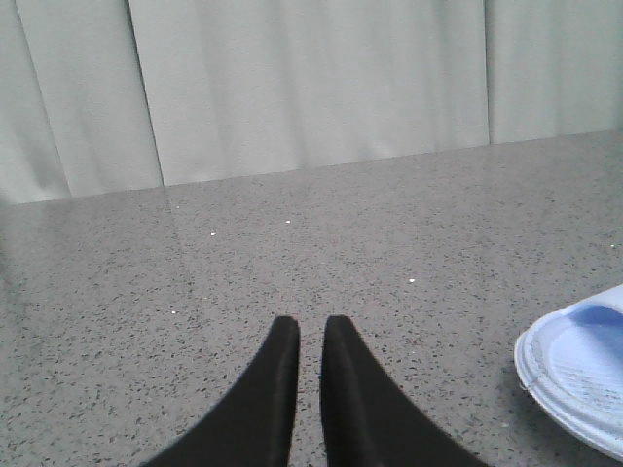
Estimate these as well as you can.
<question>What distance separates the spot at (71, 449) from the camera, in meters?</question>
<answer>0.225 m</answer>
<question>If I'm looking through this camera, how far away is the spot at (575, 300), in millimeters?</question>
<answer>289 mm</answer>
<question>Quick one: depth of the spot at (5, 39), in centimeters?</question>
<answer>56.2 cm</answer>
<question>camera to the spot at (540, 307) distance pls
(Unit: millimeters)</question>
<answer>286 mm</answer>
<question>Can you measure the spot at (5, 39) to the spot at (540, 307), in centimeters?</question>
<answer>62.1 cm</answer>
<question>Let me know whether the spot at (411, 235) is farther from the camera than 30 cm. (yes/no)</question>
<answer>Yes</answer>
